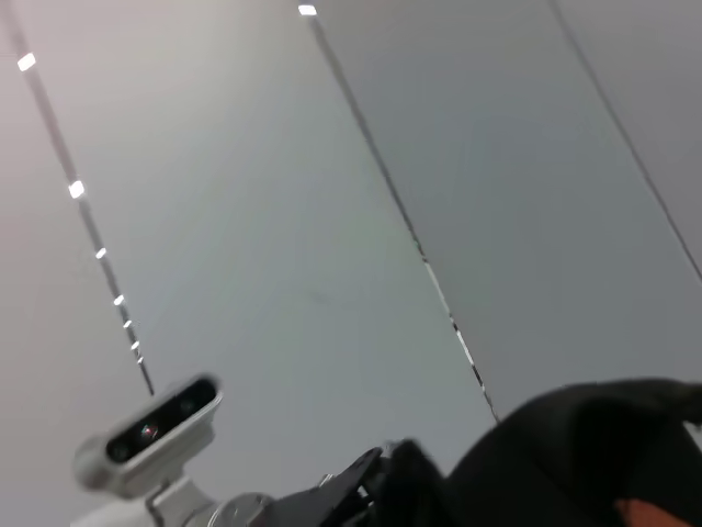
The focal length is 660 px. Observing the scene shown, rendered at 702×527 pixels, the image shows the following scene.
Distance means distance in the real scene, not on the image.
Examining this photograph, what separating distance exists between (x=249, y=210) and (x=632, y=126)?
19.44 inches

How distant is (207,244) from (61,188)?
185 mm

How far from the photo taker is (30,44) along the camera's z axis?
33.62 inches

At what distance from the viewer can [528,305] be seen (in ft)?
2.584

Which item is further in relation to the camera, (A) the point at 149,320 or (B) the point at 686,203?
(A) the point at 149,320

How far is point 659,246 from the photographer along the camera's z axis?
1.980 ft

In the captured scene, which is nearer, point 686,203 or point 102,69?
point 686,203

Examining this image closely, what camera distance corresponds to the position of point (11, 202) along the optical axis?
2.608 feet

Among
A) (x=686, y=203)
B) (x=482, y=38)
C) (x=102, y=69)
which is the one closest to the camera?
(x=686, y=203)

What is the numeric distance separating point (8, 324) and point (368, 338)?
1.420 ft

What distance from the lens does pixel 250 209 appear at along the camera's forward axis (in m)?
0.894

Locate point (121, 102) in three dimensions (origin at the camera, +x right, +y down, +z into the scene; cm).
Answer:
(-31.0, -21.2, 87.6)

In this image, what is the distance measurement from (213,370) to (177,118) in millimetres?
342

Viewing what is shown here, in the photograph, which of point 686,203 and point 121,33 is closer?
point 686,203

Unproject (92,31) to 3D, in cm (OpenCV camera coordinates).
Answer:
(-35.1, -30.9, 88.6)

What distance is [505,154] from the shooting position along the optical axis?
74.8 centimetres

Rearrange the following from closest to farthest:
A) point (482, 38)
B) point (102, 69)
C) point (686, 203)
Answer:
point (686, 203)
point (482, 38)
point (102, 69)

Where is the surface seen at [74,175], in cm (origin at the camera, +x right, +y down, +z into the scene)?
(-35.3, -11.1, 83.2)

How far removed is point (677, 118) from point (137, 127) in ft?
2.100

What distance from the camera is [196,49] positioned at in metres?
0.932

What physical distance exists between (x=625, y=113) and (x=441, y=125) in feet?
0.909

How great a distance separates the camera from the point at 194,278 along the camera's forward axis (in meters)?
0.846

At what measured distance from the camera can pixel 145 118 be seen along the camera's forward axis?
2.890 feet
